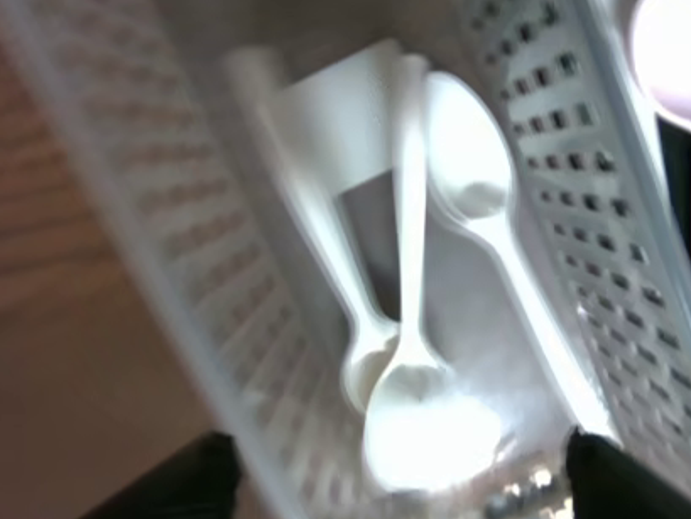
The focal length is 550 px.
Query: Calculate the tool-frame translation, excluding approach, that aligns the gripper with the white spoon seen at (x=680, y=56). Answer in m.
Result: Right 0.105 m / up 0.054 m
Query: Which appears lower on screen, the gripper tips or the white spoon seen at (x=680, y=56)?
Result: The gripper tips
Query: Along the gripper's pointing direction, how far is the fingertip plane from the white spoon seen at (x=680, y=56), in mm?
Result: 142 mm
